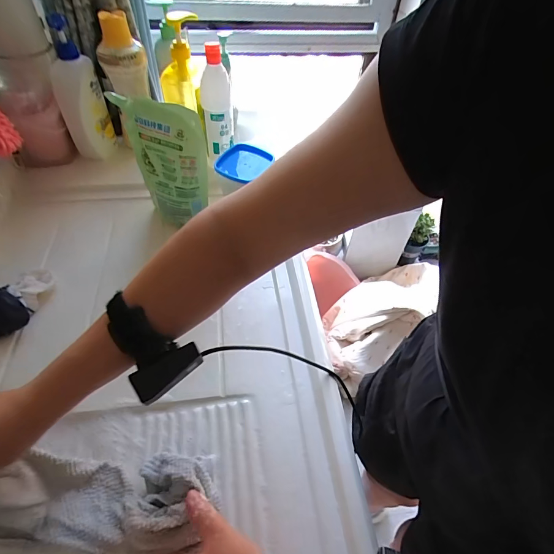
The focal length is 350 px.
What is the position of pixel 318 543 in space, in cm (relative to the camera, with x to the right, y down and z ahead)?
(4.4, 28.3, 36.7)

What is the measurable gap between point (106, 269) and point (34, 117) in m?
0.307

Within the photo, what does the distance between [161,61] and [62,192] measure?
351mm

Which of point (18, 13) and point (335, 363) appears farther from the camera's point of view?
point (335, 363)

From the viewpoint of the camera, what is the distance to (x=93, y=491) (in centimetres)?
39.4

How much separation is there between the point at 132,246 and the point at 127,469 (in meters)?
0.457

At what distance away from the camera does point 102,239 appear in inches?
27.77

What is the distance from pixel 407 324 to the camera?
51.11 inches

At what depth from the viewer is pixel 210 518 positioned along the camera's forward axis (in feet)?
1.052

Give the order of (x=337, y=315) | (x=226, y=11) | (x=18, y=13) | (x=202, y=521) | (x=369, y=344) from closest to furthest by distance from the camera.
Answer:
(x=202, y=521)
(x=18, y=13)
(x=226, y=11)
(x=369, y=344)
(x=337, y=315)

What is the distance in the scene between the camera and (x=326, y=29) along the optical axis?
34.72 inches

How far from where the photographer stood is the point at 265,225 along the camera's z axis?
0.304m

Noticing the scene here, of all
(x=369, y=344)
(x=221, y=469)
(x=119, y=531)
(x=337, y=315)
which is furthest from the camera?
(x=337, y=315)

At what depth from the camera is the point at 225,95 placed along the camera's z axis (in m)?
0.682

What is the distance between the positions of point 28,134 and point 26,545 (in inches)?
25.39

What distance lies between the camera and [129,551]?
13.65 inches

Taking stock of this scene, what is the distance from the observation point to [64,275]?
2.341 ft

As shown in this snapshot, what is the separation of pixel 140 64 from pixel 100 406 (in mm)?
596

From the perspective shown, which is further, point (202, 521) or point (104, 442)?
point (104, 442)

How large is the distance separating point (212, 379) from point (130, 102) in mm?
414

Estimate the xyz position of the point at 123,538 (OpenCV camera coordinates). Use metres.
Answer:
(-0.157, 0.269, 0.355)

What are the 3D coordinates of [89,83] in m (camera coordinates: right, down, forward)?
(-0.351, -0.361, 0.646)

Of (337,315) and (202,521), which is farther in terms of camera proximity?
(337,315)
